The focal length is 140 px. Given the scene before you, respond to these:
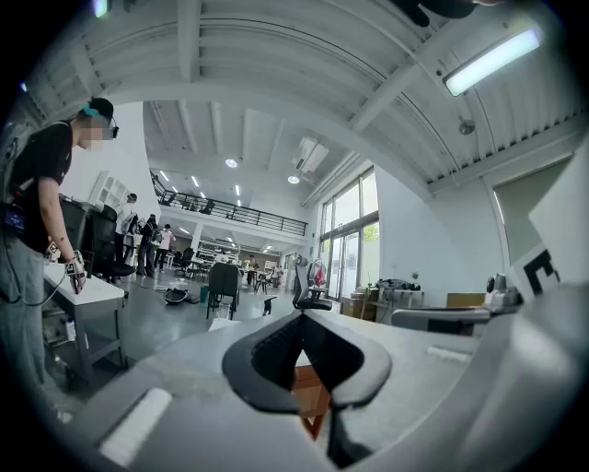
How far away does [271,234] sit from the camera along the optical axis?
6455 millimetres

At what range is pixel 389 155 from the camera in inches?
56.07

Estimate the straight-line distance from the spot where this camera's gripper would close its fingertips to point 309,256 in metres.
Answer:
6.297

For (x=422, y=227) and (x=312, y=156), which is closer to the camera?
(x=422, y=227)

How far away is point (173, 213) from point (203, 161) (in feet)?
10.009

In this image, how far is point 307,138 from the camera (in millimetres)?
3986

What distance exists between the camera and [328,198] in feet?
20.133

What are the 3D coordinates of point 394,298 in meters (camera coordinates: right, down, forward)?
(1.448, 0.875, 1.797)

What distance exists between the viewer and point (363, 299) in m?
2.457

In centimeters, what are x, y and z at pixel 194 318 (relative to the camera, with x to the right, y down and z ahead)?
(-138.0, 102.1, 143.2)

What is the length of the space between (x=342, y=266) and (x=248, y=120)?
6.376 m

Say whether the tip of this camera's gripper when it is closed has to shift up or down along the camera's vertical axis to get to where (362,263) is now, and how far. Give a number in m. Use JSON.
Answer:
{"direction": "down", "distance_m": 0.575}

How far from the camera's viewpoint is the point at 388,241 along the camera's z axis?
270.4cm

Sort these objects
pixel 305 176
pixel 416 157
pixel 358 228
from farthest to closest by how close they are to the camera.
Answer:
1. pixel 305 176
2. pixel 358 228
3. pixel 416 157

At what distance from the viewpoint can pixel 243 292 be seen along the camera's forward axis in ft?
12.448

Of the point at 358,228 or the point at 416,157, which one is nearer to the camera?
the point at 416,157

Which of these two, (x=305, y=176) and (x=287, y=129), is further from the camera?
(x=305, y=176)

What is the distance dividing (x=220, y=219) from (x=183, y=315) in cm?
519.4

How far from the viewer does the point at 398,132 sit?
1.242 metres

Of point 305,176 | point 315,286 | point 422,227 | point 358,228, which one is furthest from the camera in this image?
point 305,176

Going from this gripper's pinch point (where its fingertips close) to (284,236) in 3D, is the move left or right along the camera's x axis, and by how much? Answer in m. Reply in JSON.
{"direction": "left", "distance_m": 0.715}

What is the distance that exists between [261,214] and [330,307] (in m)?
5.835

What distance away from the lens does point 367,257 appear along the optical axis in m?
3.558

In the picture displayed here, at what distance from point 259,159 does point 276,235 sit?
3.856 meters

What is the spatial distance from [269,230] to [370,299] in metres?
5.162

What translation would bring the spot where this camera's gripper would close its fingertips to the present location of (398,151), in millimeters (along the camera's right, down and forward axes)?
(1362, -1298, 1386)

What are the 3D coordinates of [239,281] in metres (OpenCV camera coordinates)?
(-0.792, 0.540, 1.720)
